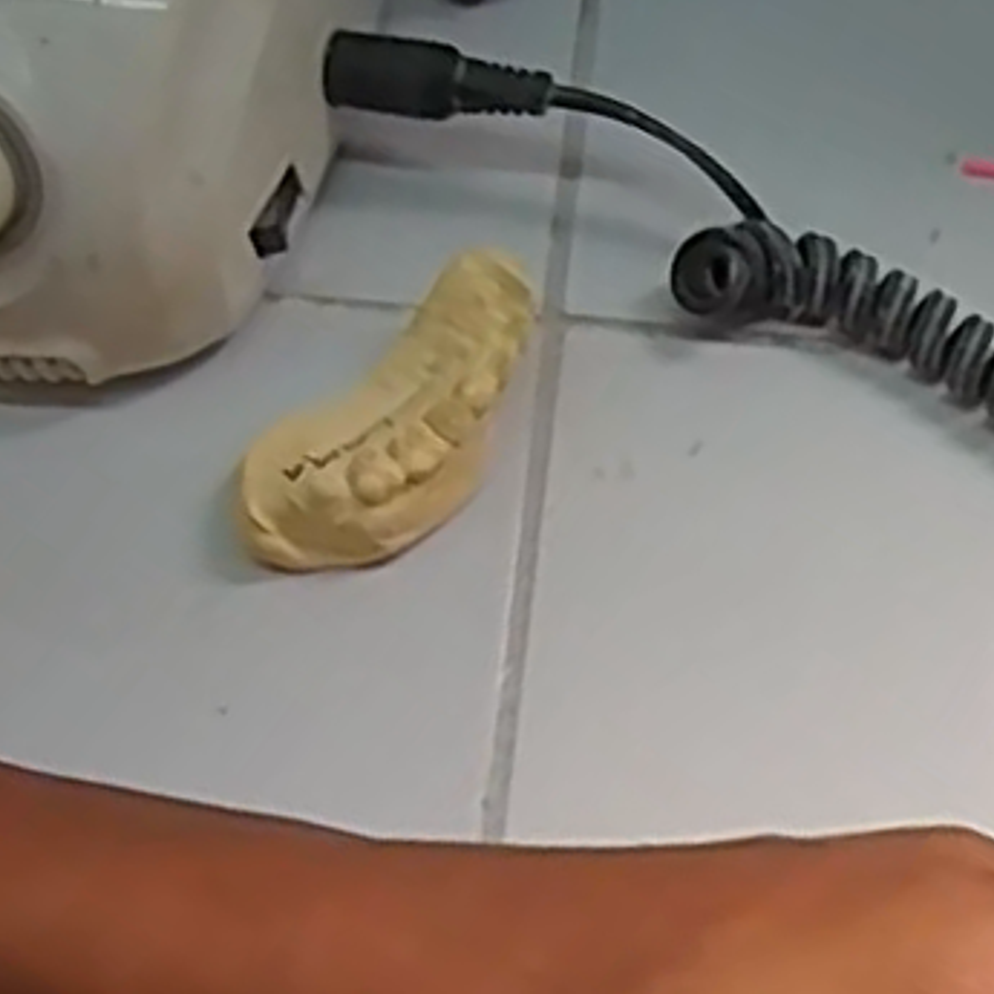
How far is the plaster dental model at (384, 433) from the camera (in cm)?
30.7
